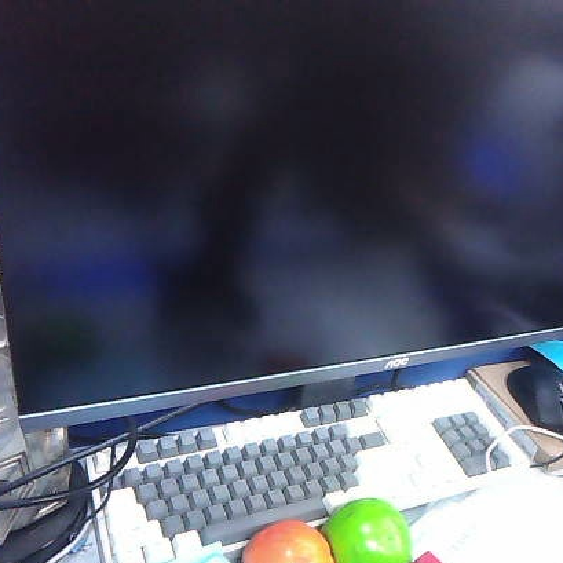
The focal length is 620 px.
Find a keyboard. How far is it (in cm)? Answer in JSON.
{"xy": [193, 489], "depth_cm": 56.7}
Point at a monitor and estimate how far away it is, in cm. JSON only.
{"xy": [253, 196], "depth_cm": 40.0}
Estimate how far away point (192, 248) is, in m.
0.401
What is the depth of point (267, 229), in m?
0.418
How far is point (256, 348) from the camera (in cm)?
47.6
